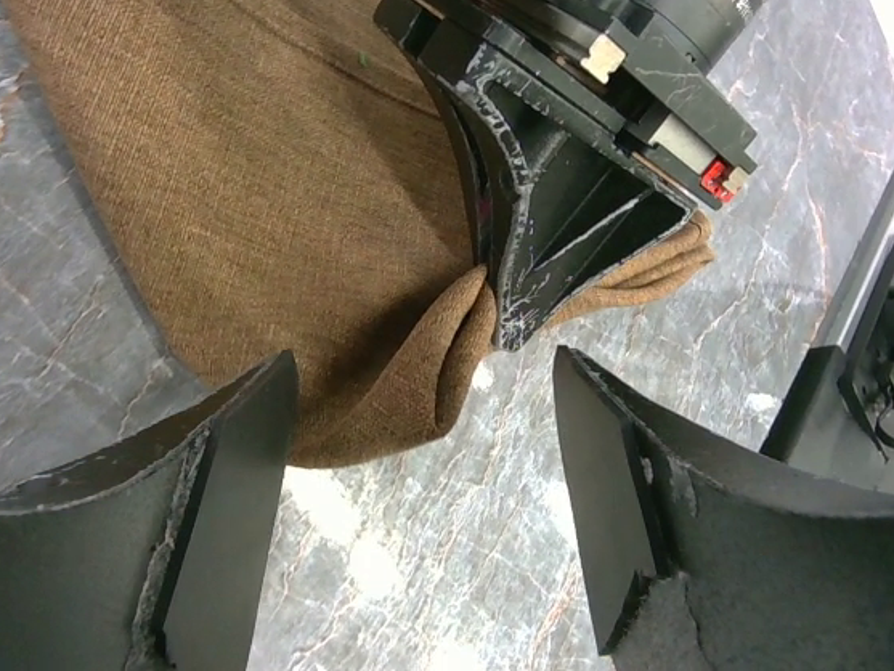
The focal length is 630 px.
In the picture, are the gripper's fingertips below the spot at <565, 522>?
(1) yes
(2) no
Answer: (2)
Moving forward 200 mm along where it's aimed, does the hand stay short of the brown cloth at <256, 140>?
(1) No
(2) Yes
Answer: (1)
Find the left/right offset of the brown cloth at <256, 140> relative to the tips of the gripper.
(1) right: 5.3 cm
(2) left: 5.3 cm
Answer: (2)
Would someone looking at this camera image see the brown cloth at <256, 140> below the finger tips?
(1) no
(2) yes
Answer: (1)
